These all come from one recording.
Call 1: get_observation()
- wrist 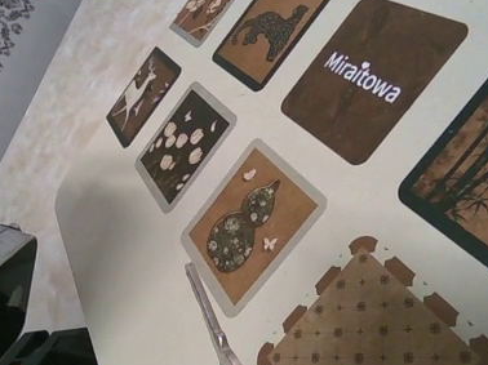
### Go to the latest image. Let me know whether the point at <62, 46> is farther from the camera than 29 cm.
Yes.

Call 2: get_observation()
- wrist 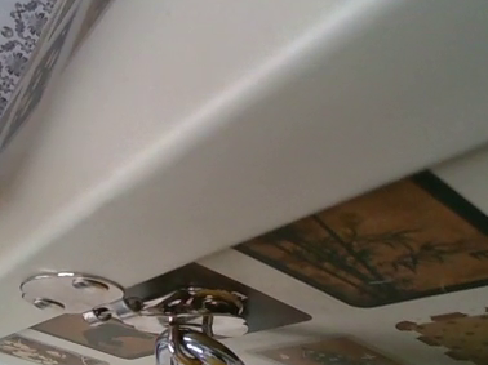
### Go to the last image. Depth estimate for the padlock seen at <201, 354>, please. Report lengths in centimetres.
8.8 cm.

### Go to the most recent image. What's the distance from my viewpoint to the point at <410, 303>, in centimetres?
7.6 cm.

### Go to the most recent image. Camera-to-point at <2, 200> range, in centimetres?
9.7 cm.

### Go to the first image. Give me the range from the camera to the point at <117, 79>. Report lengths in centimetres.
47.5 cm.

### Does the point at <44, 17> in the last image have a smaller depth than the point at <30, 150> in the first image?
No.

